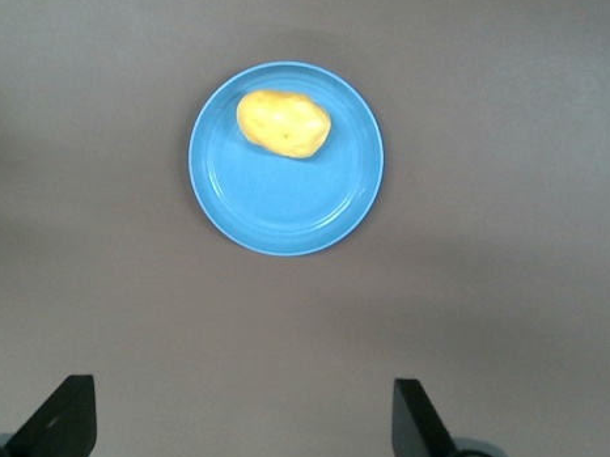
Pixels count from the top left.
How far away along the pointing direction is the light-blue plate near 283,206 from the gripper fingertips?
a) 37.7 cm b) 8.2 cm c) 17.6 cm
a

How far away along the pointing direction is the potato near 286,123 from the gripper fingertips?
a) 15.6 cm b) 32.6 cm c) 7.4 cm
b

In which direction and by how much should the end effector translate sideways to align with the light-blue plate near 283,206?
Right: 1.6 cm.

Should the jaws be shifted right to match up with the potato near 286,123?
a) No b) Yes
b

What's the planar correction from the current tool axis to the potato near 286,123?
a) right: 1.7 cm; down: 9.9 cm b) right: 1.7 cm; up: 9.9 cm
b

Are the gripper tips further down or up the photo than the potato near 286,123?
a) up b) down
b

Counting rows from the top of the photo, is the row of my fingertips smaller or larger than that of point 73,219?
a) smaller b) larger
b

